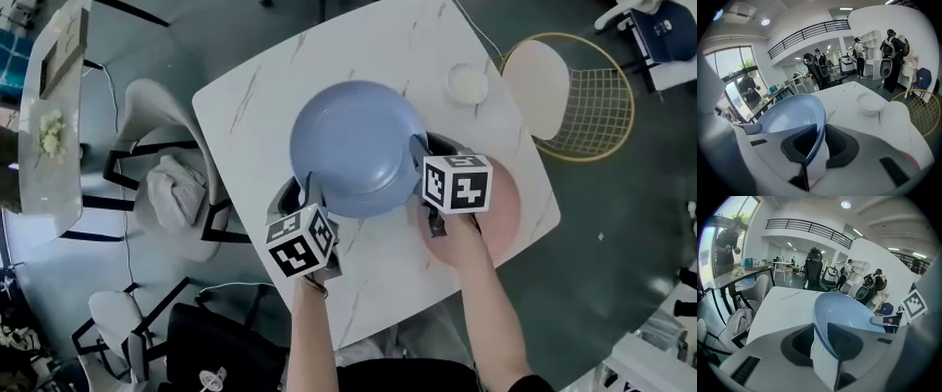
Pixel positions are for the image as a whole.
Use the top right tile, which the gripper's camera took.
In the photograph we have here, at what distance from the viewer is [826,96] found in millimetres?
342

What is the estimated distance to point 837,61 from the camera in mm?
5344

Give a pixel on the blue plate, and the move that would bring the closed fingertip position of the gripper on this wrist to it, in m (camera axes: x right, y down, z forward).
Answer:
[787,114], offset (-0.113, 0.011, 0.073)

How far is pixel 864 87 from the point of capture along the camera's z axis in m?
0.31

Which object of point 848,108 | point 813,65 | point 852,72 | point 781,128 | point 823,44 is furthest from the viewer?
point 823,44

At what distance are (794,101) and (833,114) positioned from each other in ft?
0.51

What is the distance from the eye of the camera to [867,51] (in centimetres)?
168.7

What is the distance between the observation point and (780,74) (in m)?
4.26

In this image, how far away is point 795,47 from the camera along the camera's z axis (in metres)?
2.85

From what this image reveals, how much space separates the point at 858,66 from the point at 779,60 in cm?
500.2

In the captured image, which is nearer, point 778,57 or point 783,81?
point 778,57

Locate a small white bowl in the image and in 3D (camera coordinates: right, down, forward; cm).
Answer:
(870,102), at (16.9, 2.1, 16.5)

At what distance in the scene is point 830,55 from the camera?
5.06m

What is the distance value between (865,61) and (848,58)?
924 millimetres

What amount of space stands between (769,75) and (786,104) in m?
4.91

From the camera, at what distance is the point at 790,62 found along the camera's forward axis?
5322 mm

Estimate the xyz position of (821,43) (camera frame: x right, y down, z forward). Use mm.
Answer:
(-14, -3434, 2907)

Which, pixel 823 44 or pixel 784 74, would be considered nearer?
pixel 823 44

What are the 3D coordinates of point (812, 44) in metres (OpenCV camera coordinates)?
(-0.546, -3.183, 2.765)
